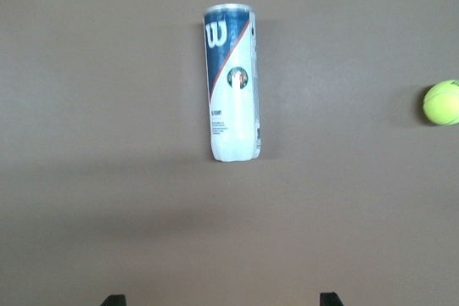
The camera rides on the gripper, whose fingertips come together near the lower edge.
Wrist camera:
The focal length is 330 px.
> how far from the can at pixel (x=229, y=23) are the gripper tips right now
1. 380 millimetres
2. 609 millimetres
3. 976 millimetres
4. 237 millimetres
1
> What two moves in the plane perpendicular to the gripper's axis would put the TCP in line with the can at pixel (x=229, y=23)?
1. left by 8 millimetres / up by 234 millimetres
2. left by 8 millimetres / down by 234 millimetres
1
